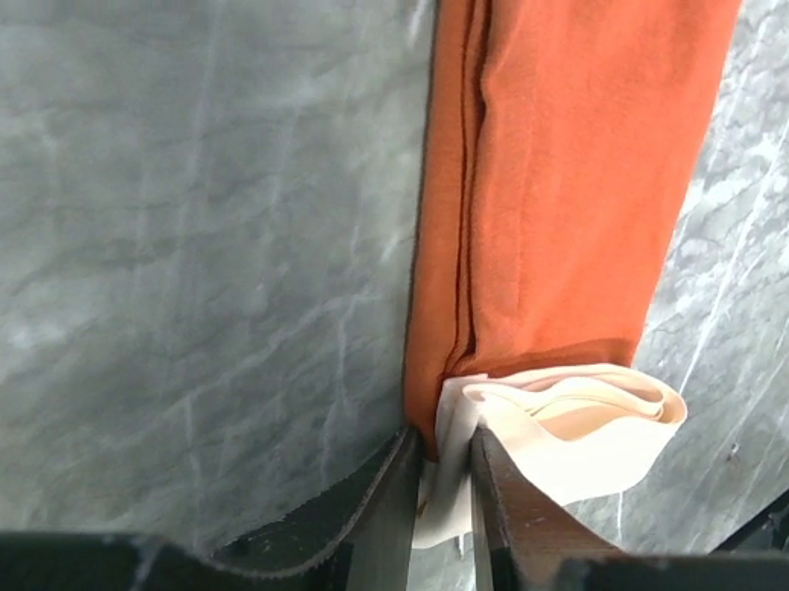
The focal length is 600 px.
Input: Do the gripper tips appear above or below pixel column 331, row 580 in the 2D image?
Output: Above.
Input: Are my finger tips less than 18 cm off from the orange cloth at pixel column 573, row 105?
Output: Yes.
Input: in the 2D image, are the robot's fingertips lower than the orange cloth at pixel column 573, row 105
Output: Yes.
